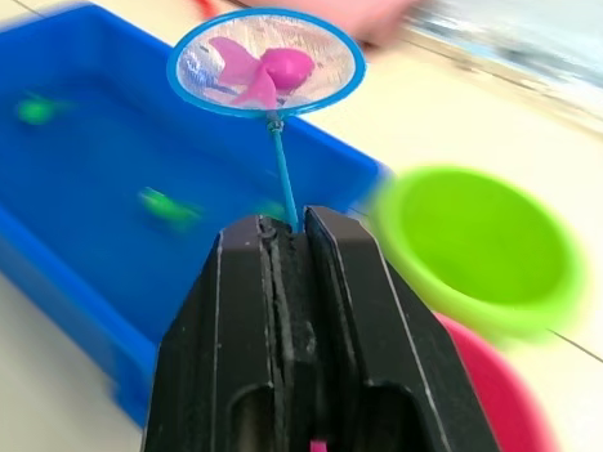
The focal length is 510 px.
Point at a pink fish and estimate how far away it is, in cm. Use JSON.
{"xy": [281, 71], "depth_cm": 19.1}
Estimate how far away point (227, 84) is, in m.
0.192
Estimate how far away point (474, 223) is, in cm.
32.3
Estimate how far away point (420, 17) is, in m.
0.628
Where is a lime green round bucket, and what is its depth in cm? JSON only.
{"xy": [464, 213], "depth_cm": 32.3}
